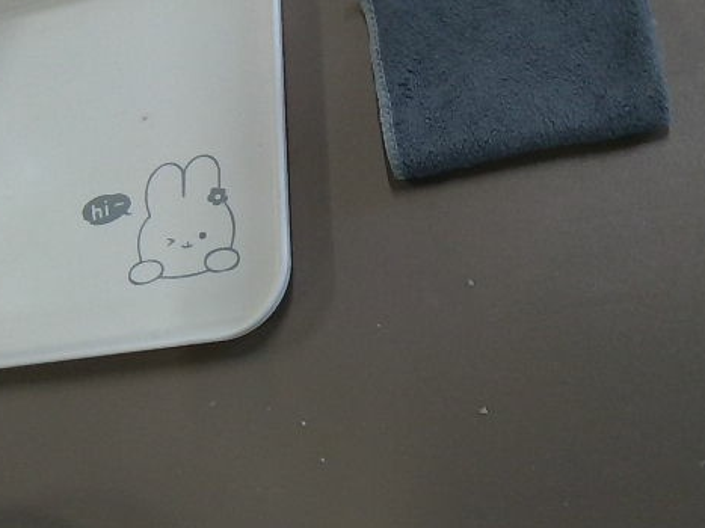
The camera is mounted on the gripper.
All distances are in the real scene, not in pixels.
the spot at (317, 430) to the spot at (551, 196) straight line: 145 mm.
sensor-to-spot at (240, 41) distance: 374 mm.
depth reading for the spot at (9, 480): 347 mm.
